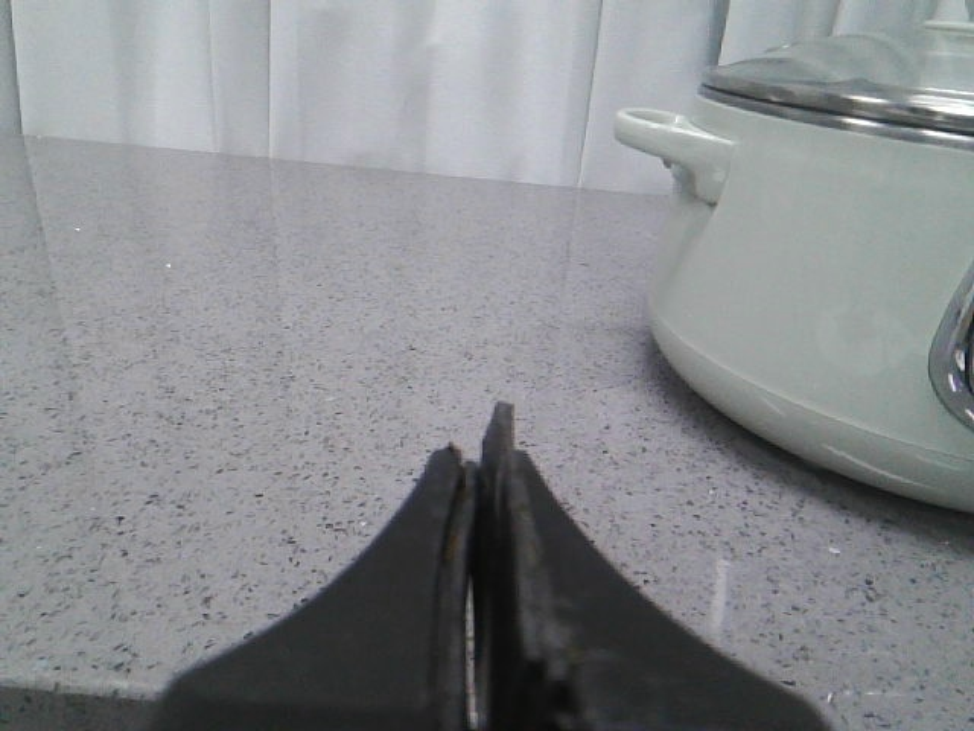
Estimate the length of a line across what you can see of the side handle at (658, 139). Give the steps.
Real span ≈ 5.2 cm
Edge pixels: (616, 118), (725, 174)
Span in pixels = √((725 - 616)² + (174 - 118)²) = 123 px
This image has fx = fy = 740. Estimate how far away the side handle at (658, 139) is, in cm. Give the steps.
Depth = focal length · real span / span in pixels = 740 · 5.2 / 123 = 31.3 cm
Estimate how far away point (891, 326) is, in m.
0.248
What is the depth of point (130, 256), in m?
0.472
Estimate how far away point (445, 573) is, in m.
0.087
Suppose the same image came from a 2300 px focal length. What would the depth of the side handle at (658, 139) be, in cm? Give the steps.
Depth = focal length · real span / span in pixels = 2300 · 5.2 / 123 = 97.2 cm
